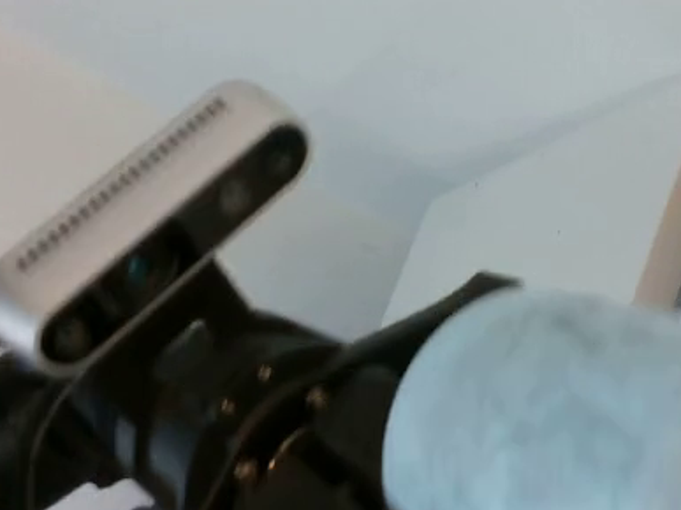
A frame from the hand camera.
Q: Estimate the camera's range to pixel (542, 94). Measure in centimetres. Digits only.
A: 73.2
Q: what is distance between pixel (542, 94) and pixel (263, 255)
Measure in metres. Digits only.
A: 0.354
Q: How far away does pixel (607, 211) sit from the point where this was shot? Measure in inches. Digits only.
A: 25.7
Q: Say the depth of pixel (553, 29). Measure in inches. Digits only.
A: 25.9
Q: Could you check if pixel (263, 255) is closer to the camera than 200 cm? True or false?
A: true
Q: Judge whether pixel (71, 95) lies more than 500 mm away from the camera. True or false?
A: true
